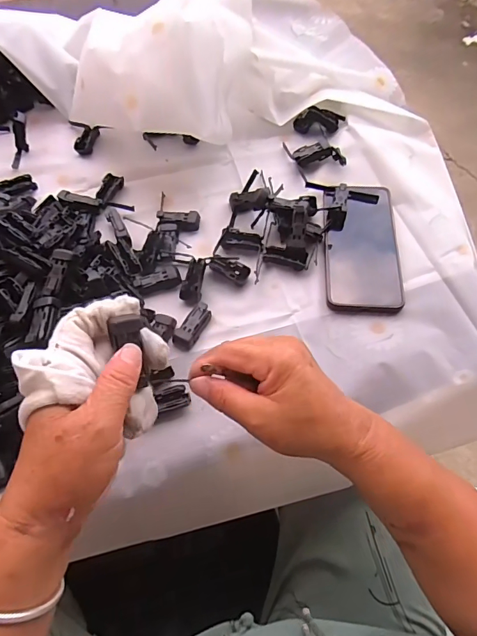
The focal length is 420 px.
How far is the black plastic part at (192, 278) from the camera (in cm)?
43.7
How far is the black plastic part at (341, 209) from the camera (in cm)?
47.5
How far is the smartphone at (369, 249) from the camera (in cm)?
46.3
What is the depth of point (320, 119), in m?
0.54
